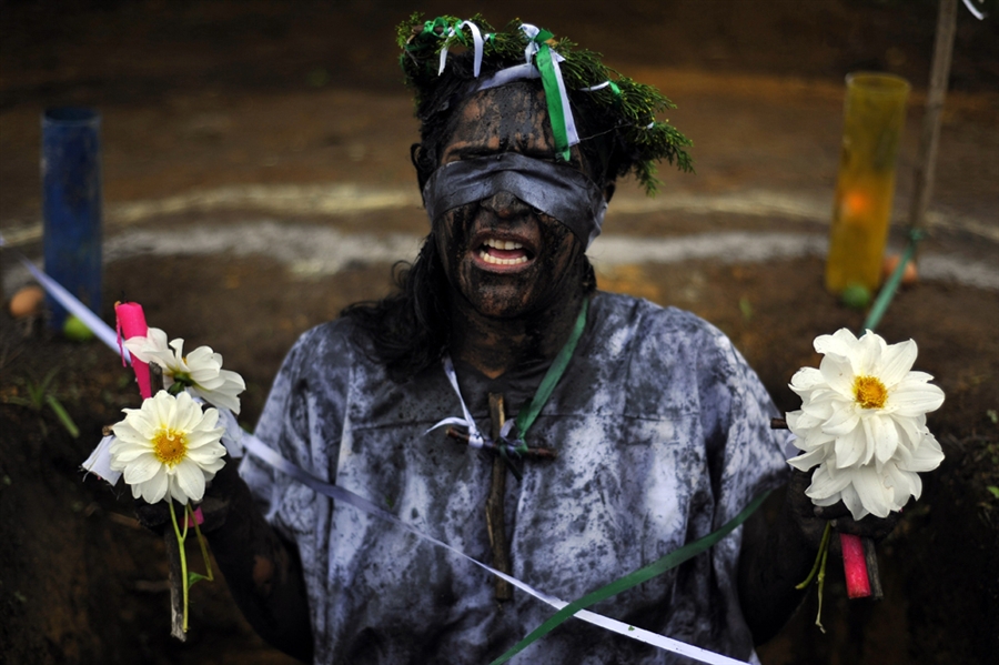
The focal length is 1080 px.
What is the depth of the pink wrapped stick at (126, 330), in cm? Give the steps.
Edges: (134, 301), (142, 398)
Physical span ~ 24.1 cm
Span in the image = sqrt((142 - 134)**2 + (398 - 301)**2) = 97 px
Depth = focal length * physical span / span in the image = 1080 * 24.1 / 97 = 268.3 cm
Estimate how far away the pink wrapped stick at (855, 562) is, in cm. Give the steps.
Edges: (851, 534), (859, 598)
Physical span ~ 14.4 cm
Span in the image = sqrt((859 - 851)**2 + (598 - 534)**2) = 64 px
Depth = focal length * physical span / span in the image = 1080 * 14.4 / 64 = 243.0 cm
